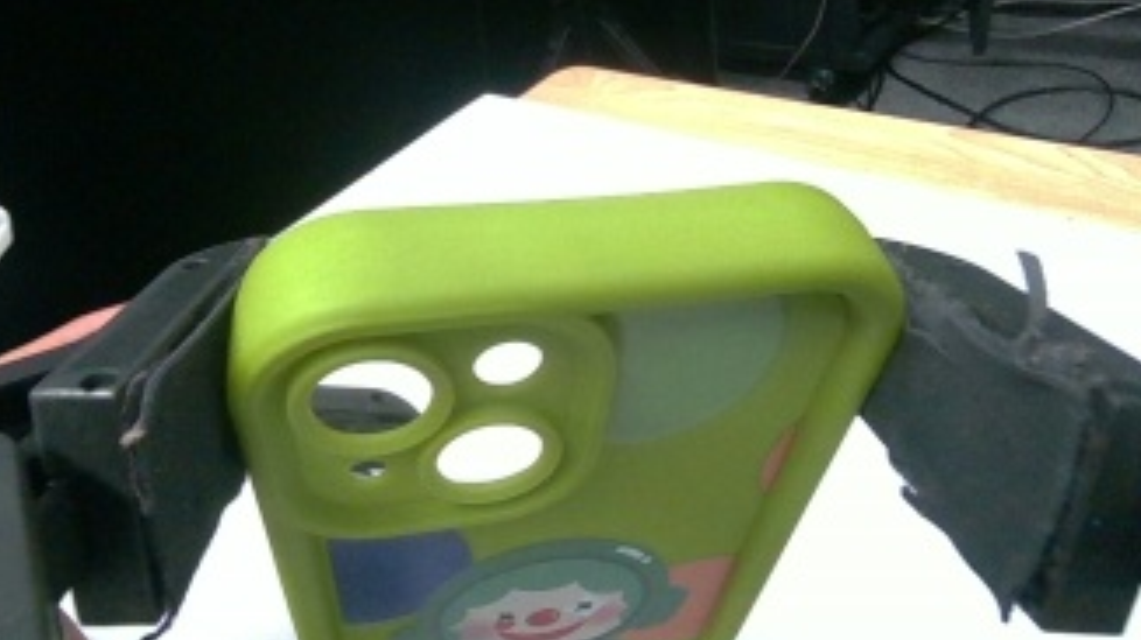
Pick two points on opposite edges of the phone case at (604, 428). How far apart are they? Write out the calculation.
Actual size: about 6.8 cm
Edge pixels: (244, 444), (853, 417)
Apparent size = sqrt((853 - 244)^2 + (444 - 417)^2) = 610 px
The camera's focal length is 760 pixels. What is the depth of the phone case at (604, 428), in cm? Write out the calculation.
Distance = focal length * actual size / apparent size = 760 * 6.8 / 610 = 8.5 cm
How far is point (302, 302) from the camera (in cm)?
7.1
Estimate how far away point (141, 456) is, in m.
0.064
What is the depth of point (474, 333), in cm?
7.5
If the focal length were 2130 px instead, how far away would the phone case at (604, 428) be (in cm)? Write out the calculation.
Distance = focal length * actual size / apparent size = 2130 * 6.8 / 610 = 23.7 cm
